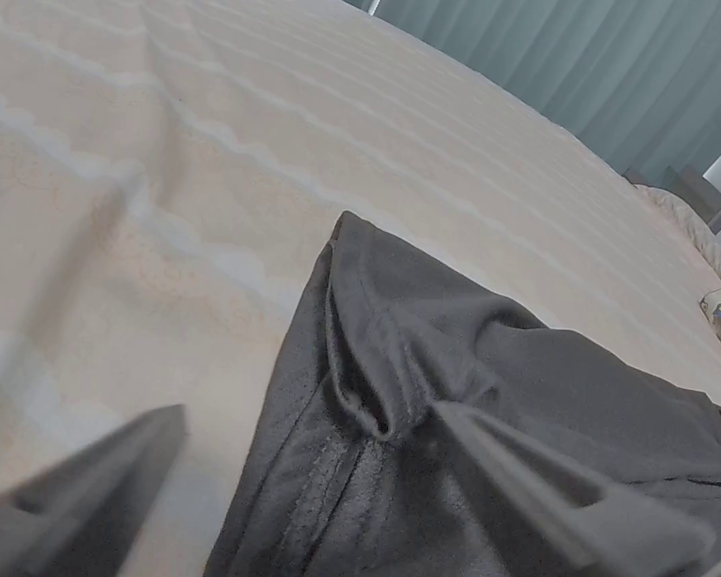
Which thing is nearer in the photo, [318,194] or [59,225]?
[59,225]

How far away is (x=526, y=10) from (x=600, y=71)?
1.345 feet

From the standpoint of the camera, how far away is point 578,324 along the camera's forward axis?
0.236 m

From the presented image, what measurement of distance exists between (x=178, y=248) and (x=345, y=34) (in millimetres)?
574

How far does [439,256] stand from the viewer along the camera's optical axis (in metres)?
0.203

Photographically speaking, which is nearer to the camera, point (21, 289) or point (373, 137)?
point (21, 289)

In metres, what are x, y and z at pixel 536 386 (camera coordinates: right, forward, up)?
(0.084, 0.162, -0.048)

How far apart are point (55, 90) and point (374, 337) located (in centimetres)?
21.7

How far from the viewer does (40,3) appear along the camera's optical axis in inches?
6.96

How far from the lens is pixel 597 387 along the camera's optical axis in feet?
0.598

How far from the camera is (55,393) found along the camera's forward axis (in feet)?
0.223

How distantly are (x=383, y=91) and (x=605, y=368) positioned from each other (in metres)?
0.341

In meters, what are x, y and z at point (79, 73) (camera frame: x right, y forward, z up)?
(-0.175, 0.150, 0.132)

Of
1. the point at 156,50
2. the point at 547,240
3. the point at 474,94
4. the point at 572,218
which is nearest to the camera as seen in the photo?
the point at 156,50

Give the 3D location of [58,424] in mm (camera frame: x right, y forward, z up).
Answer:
(-71, 65, -36)

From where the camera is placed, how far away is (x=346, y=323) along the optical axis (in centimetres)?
12.5

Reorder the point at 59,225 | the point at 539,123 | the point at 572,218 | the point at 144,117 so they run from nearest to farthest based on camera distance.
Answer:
the point at 59,225 < the point at 144,117 < the point at 572,218 < the point at 539,123

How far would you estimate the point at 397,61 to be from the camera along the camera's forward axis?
1.733 ft

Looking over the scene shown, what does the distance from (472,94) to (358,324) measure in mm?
690

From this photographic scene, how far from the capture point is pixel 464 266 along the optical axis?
0.681 feet

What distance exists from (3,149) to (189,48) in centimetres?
19.9

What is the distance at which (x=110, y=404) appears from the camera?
7.6 cm

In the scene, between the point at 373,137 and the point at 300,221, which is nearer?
the point at 300,221
